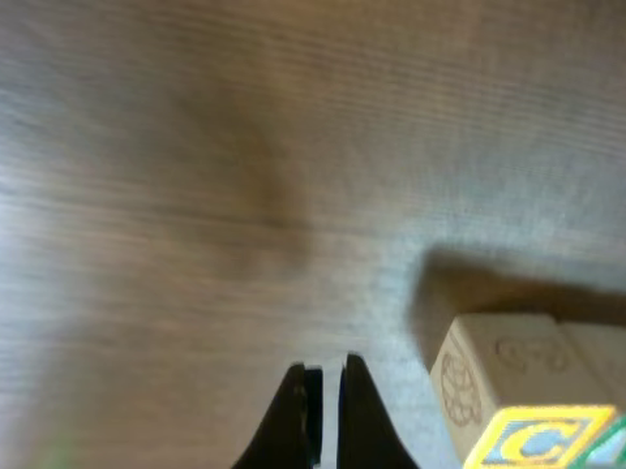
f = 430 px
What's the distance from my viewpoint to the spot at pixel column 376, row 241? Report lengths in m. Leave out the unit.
0.102
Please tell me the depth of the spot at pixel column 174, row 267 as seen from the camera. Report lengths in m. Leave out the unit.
0.103
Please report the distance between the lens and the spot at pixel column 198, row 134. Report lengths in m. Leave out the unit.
0.084
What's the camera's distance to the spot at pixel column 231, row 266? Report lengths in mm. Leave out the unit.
104
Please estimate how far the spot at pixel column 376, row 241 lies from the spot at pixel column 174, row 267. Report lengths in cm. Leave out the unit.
4.9
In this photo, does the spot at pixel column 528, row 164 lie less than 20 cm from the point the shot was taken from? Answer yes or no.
Yes
